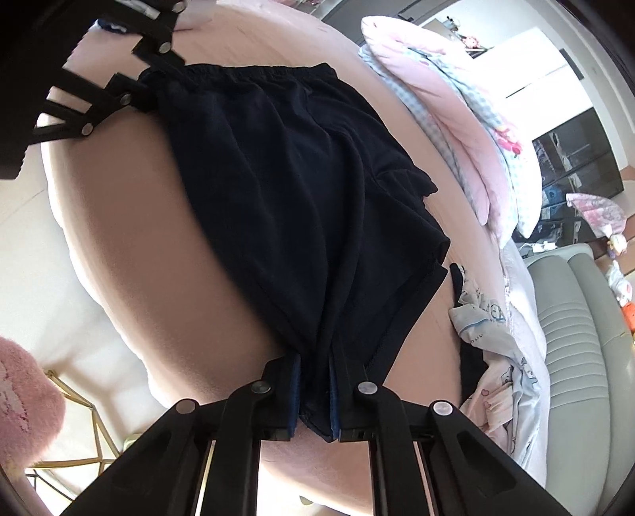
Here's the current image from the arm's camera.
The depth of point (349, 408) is 0.071 m.
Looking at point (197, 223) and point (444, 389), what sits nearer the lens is point (197, 223).
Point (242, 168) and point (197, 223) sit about 0.038 m from each other.
